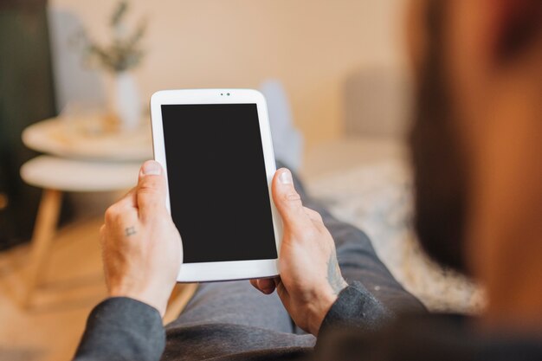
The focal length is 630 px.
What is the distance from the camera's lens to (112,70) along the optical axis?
2.02 m

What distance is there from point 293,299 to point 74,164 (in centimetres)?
143

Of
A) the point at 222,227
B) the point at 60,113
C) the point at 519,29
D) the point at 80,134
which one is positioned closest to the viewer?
the point at 519,29

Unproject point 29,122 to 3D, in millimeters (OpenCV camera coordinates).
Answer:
(-885, -212, 2289)

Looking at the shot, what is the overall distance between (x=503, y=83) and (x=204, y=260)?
0.42 m

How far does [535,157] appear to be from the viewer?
304 mm

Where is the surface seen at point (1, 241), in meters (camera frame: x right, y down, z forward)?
(-0.97, 0.22, 2.25)

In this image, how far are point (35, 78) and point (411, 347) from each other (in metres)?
2.22

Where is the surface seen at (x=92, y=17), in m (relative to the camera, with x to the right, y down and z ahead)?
(-0.74, -0.67, 2.58)

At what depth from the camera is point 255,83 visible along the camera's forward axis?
2.84 metres

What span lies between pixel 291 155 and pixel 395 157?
0.84m

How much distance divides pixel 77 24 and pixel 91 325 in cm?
227

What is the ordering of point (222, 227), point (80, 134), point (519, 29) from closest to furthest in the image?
point (519, 29), point (222, 227), point (80, 134)

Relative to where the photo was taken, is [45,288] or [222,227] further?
[45,288]

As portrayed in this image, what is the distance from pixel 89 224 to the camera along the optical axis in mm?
2551

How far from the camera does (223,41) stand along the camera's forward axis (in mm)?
2752

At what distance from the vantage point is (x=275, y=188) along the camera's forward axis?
25.9 inches

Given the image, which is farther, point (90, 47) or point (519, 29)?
point (90, 47)

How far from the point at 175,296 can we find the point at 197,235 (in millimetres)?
840

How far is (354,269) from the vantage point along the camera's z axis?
0.86 meters

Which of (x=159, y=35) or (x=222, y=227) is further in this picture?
(x=159, y=35)

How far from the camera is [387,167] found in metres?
1.85

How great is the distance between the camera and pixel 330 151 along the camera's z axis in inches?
92.6
